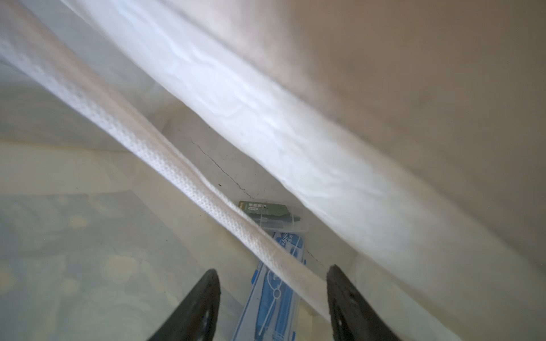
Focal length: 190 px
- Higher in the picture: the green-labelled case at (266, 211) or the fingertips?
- In the picture, the green-labelled case at (266, 211) appears higher than the fingertips.
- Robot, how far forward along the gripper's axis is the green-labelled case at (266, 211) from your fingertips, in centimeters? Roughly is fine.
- About 15 cm, forward only.
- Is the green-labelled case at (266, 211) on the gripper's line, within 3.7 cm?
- nope
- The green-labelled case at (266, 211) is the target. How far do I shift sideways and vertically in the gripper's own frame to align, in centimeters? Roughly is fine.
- You'd move 1 cm to the left and 8 cm down.
